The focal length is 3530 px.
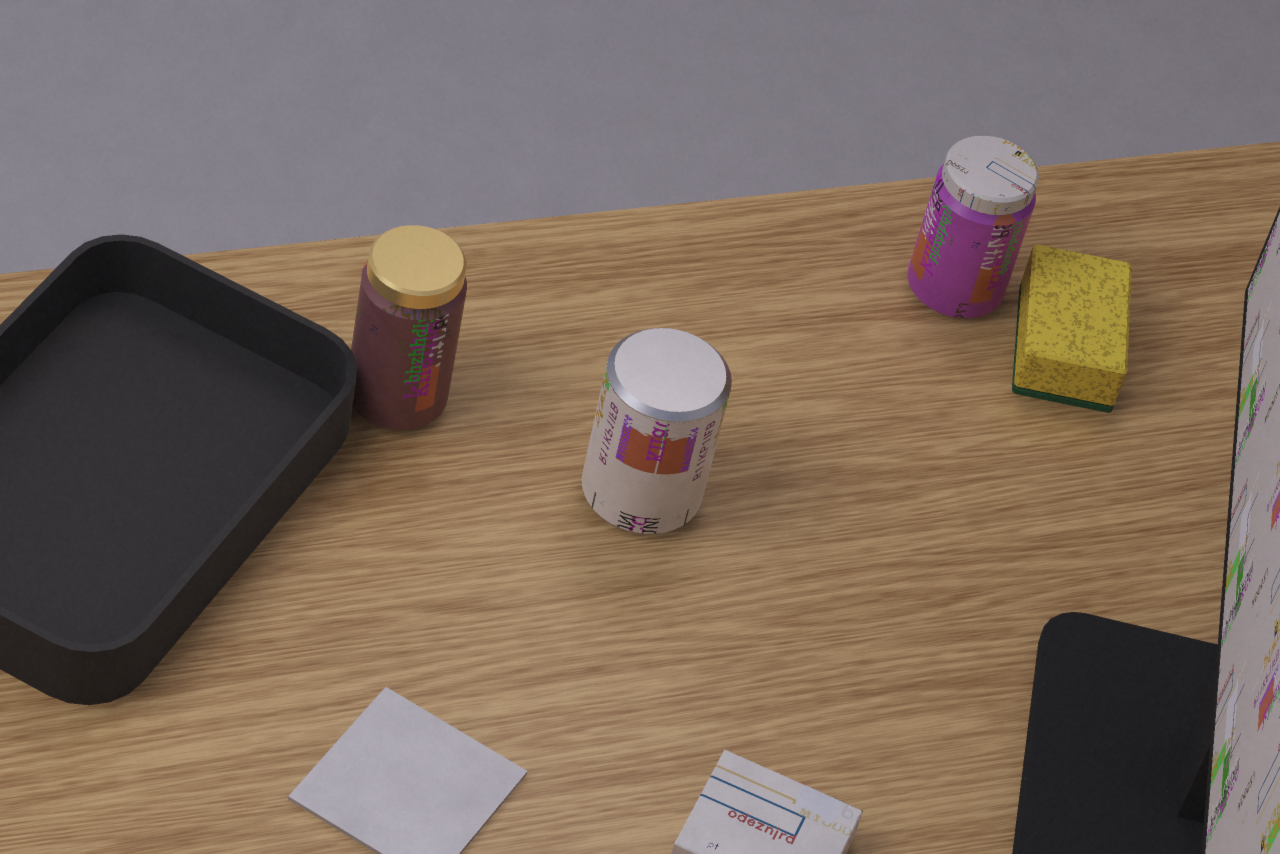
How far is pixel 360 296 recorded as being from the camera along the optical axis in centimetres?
208.3

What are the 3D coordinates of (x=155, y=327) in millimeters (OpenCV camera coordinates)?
(-297, -61, 2163)

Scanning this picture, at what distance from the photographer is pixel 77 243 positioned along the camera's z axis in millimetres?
3093

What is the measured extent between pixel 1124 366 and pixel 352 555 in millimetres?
509

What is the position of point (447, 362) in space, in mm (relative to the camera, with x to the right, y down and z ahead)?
(-115, -39, 2110)

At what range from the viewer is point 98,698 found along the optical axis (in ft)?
6.45

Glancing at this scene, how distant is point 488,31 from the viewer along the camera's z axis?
11.030 feet

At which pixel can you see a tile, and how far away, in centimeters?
(407,781), 196.5 centimeters

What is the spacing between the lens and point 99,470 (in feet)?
6.82

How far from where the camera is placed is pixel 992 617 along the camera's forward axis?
211.7 cm

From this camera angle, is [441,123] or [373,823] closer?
[373,823]

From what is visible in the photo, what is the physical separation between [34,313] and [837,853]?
0.58 meters

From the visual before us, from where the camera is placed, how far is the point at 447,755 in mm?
1981

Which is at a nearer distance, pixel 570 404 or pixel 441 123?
pixel 570 404

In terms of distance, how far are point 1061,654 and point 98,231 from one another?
4.213ft

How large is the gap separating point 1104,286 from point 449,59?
1.19m

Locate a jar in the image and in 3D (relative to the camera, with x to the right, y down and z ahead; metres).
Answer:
(408, 326), at (-0.135, -0.059, 2.067)

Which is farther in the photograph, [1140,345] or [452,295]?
[1140,345]

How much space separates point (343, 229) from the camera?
124.24 inches
